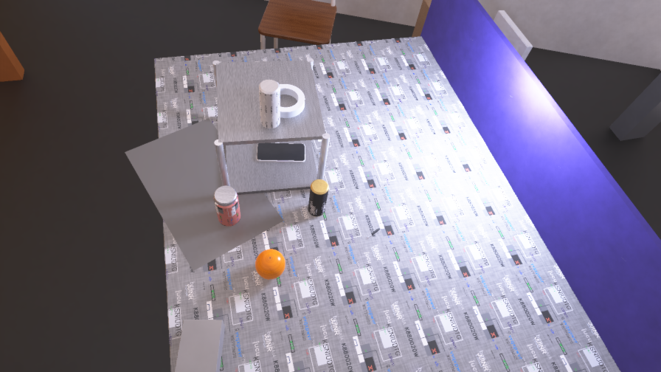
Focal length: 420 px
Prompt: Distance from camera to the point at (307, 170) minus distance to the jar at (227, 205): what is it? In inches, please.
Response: The depth offset of the point at (307, 170) relative to the jar at (227, 205) is 8.8 inches.

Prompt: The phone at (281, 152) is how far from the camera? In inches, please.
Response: The camera is separated from the phone at (281, 152) by 55.1 inches.

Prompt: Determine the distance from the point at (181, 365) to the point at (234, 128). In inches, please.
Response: Going straight from the point at (181, 365) to the point at (234, 128) covers 23.7 inches.

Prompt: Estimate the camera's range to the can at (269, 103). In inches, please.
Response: The scene depth at the can at (269, 103) is 41.7 inches.

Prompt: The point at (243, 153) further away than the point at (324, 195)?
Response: Yes

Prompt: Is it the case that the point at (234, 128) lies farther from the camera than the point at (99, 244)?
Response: No

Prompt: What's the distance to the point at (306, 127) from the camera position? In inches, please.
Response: The point at (306, 127) has a depth from the camera of 45.6 inches.

